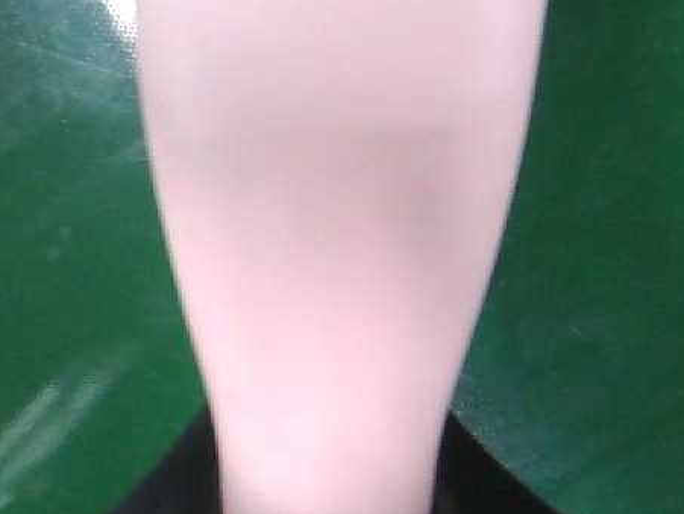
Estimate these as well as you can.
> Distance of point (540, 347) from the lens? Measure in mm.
203 mm
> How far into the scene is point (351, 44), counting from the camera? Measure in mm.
70 mm
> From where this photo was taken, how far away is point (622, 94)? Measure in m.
0.181 m
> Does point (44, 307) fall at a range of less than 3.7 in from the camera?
nope
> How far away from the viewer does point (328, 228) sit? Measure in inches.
2.9 in
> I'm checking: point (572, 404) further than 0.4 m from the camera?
nope
